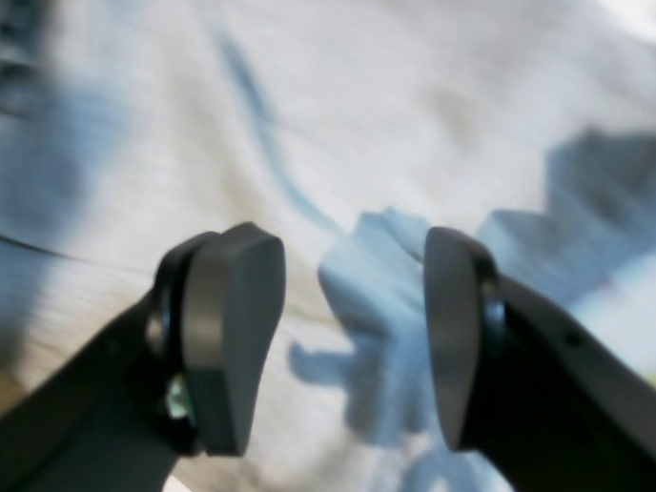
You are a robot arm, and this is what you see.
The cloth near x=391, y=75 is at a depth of 8.7 inches.
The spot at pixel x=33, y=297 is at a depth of 9.5 inches.
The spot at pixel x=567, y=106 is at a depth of 8.1 inches.
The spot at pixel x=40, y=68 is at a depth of 9.7 inches.
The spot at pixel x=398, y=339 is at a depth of 8.1 inches.
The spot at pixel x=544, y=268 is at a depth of 8.1 inches.
